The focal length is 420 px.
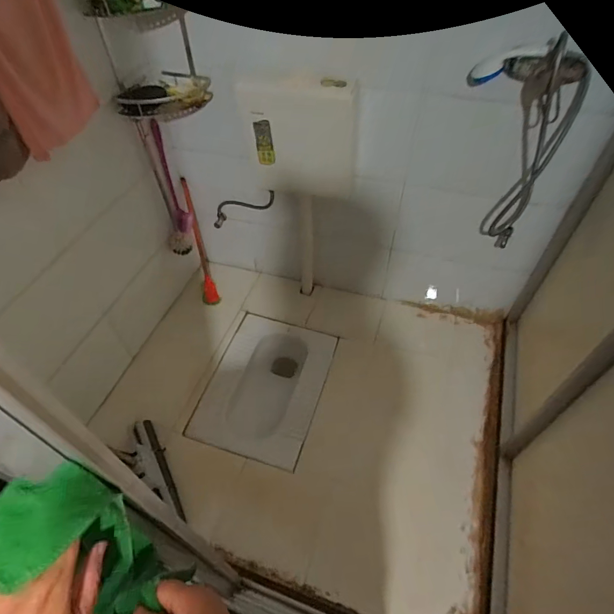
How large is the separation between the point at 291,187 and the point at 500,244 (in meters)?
0.768

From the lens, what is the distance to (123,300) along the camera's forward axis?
4.893 feet

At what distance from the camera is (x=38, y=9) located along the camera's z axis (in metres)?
0.861

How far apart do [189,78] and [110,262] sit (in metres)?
0.645

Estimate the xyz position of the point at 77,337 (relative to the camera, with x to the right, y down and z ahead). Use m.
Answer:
(-0.742, 0.096, 1.331)

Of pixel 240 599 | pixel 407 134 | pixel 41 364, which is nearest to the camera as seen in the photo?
pixel 240 599

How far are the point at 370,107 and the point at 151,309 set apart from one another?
1092 millimetres

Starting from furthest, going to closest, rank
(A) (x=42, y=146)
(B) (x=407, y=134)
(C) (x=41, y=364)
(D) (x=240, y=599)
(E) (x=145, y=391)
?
(E) (x=145, y=391) > (B) (x=407, y=134) > (C) (x=41, y=364) > (D) (x=240, y=599) > (A) (x=42, y=146)

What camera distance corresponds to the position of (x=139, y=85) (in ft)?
3.957

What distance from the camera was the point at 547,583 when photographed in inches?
42.49

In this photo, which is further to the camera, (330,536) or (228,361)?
(228,361)

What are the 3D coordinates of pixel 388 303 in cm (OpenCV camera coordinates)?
(36.3, -1.5, 187.3)

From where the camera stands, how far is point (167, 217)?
1568mm

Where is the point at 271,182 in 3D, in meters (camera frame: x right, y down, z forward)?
(-0.127, -0.437, 1.449)

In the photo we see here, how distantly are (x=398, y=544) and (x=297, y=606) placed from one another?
1.107 ft

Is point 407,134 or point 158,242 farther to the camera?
point 158,242

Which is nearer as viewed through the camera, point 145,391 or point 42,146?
point 42,146

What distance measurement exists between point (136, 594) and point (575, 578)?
1029 mm

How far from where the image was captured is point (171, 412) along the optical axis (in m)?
1.513

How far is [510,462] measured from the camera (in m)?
1.290

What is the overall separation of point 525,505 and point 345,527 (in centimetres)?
51.2

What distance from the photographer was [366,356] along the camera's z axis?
1.719m

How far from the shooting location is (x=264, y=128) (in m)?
1.243
